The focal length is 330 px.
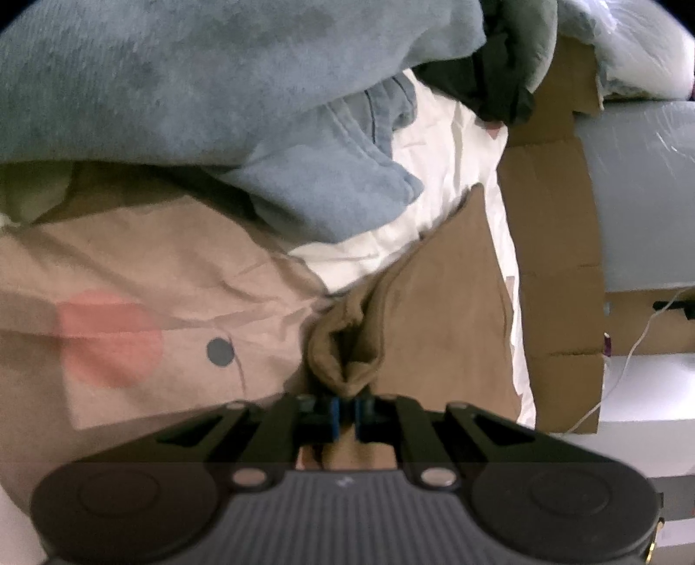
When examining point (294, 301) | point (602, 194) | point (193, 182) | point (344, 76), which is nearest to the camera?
point (344, 76)

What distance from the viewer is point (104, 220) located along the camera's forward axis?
3.34 inches

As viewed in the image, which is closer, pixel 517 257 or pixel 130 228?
pixel 130 228

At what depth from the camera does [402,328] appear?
0.201m

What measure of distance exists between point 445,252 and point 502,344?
194 millimetres

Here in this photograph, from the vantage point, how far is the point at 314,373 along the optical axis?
0.457 feet

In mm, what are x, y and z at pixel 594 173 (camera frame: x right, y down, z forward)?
(557, -297, 508)

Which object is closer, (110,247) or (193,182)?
(110,247)

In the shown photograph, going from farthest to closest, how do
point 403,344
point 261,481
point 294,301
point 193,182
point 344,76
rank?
1. point 403,344
2. point 294,301
3. point 193,182
4. point 344,76
5. point 261,481

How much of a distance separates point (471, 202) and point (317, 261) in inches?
8.83

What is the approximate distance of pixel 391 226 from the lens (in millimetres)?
202

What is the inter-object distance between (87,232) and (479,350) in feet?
1.076

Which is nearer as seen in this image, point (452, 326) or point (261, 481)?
point (261, 481)

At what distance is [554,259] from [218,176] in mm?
742

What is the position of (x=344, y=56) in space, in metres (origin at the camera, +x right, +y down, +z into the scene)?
(0.000, -0.079, 0.080)

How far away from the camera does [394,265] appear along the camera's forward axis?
0.651 feet

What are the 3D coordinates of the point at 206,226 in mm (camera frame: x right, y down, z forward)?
(-52, -31, 113)

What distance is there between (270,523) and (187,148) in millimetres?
84

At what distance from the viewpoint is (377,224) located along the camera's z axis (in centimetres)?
14.2

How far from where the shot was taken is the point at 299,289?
0.489ft

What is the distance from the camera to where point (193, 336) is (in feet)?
0.326

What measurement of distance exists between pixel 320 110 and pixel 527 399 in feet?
2.424

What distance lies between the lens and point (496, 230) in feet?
1.458
